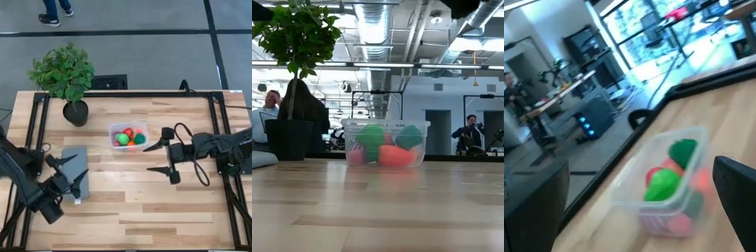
From the camera's viewpoint, the farther of the point at column 713, row 109 and the point at column 702, row 167 is the point at column 713, row 109.
From the camera's viewpoint, the farther of the point at column 543, row 58 and the point at column 676, row 177 is the point at column 543, row 58.
From the camera's viewpoint, the farther of the point at column 637, row 76 and the tupperware located at column 664, row 185 is the point at column 637, row 76.
From the camera's viewpoint, the farther of the point at column 720, row 44 and the point at column 506, row 15 is the point at column 506, row 15.
Straight-line distance, the tupperware located at column 664, row 185 to the point at column 543, row 58: 4.94m.
